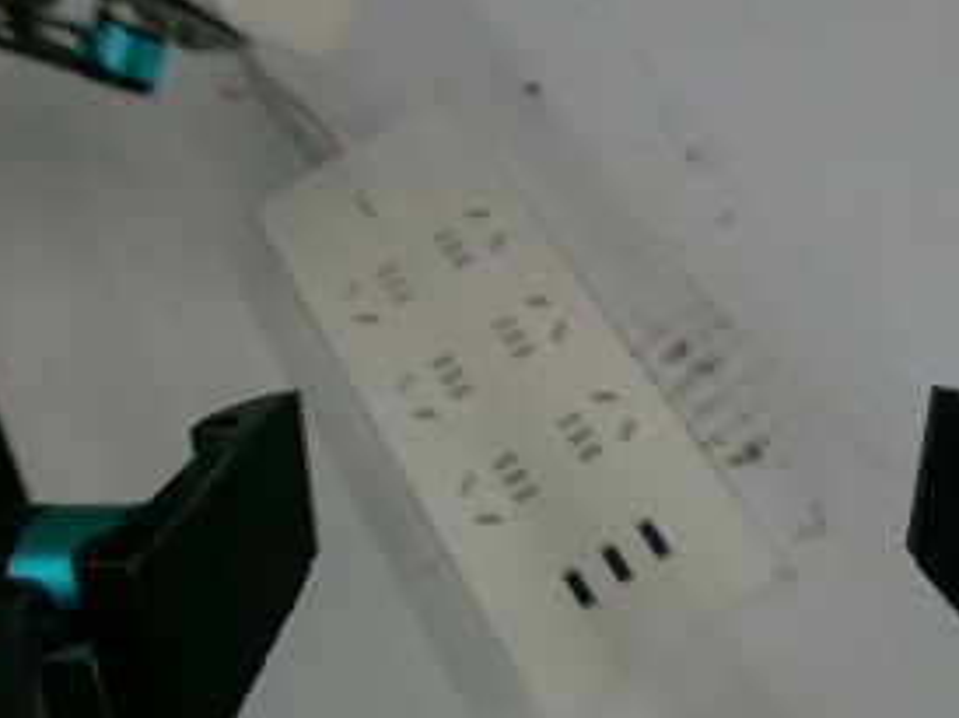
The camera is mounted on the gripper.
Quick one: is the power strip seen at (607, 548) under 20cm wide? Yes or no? Yes
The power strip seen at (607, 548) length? 20.8cm
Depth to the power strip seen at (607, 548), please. 23.7cm
